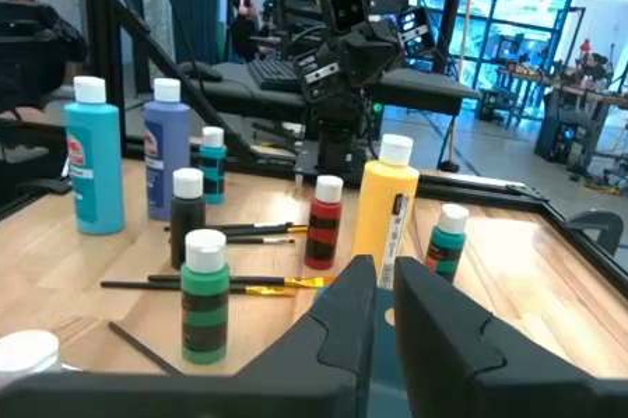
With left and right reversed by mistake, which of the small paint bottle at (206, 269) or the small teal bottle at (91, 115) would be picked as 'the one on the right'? the small teal bottle
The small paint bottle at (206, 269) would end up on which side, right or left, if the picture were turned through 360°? left
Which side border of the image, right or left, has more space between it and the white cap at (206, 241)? right
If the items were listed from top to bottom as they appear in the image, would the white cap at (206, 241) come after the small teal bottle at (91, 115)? yes
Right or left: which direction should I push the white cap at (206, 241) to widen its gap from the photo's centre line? left
